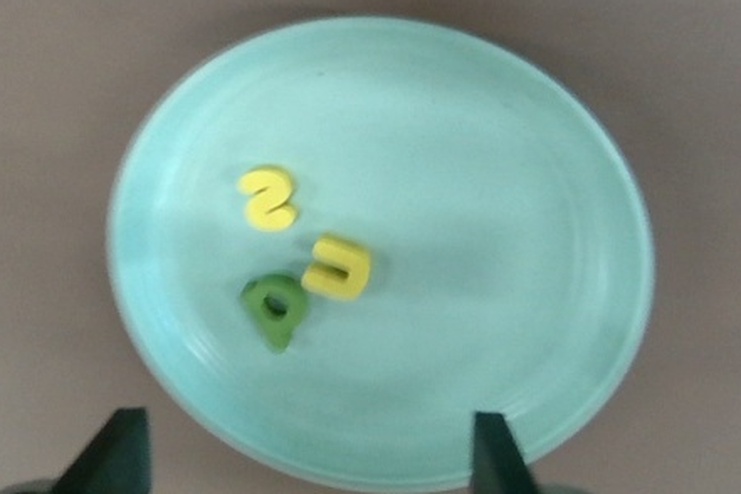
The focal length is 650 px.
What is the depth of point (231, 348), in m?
0.283
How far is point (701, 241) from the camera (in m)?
0.247
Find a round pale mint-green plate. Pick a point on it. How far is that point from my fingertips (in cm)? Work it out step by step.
Where the fingertips would meet: at (316, 437), depth ~ 16.4 cm
Round pale mint-green plate: at (430, 148), depth ~ 24.1 cm
Ahead = object depth - fingertip depth = 24.1 - 16.4 = 7.7 cm
Right of the fingertips ~ 3.8 cm
Down from the fingertips ~ -7.9 cm
Total distance = sqrt(ahead**2 + right**2 + down**2) = sqrt(7.7**2 + 3.8**2 + (-7.9)**2) = 11.7 cm
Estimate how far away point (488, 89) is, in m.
0.226
